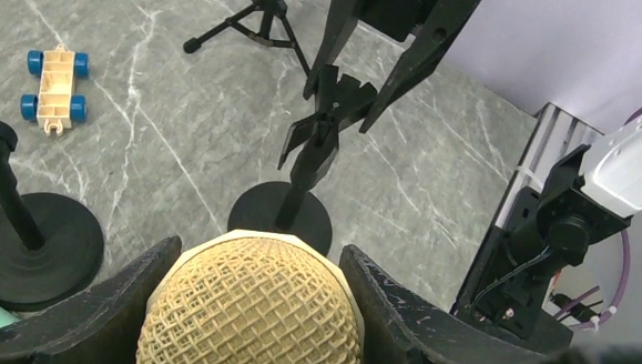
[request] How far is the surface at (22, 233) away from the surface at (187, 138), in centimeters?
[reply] roughly 20.7 cm
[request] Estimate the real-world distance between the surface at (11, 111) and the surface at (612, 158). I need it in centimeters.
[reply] roughly 58.6 cm
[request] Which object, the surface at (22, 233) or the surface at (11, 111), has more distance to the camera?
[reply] the surface at (11, 111)
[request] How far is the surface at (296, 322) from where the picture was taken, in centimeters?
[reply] roughly 9.2 cm
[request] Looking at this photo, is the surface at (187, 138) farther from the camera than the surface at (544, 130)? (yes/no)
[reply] no
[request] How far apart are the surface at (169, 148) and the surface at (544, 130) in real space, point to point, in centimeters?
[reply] roughly 52.8 cm
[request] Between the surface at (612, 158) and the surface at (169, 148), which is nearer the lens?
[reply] the surface at (612, 158)
